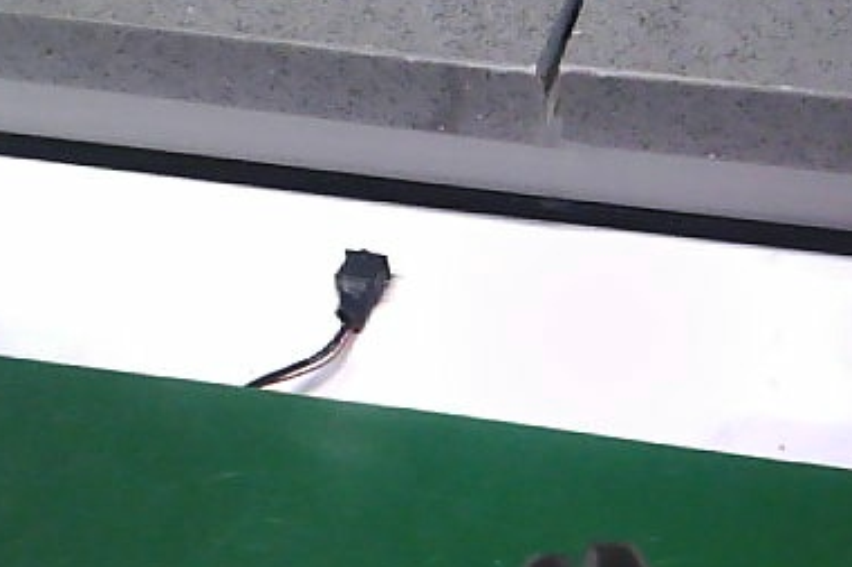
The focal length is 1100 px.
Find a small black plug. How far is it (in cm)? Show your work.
Pixel: (362, 279)
Opposite edges: (343, 321), (373, 253)
Span in pixels = √((373 - 343)² + (321 - 253)²) = 74 px
True span ≈ 3.6 cm
Depth = focal length × true span / span in pixels = 1100 × 3.6 / 74 = 53.5 cm
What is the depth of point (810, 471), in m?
0.36
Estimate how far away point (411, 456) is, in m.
0.37
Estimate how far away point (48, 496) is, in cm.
36.0
